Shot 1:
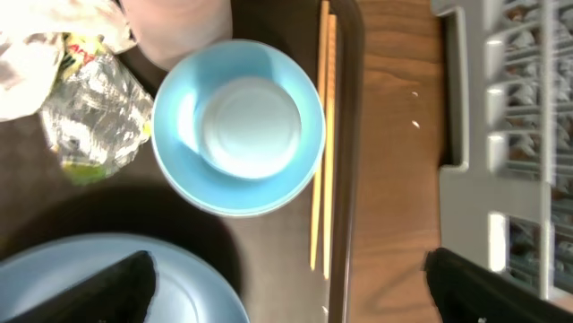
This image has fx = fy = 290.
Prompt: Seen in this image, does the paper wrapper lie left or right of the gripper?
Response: Left

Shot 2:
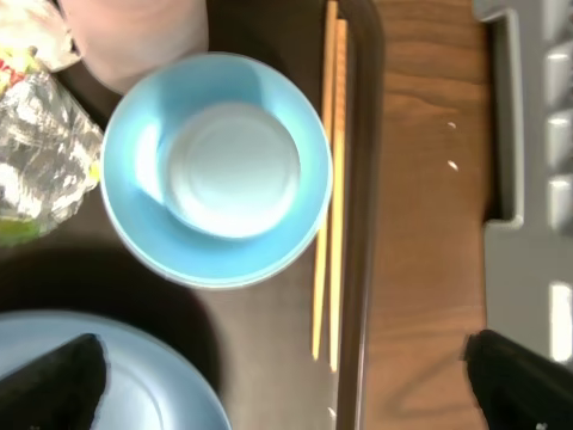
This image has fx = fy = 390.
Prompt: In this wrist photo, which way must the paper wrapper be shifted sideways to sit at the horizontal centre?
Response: Right

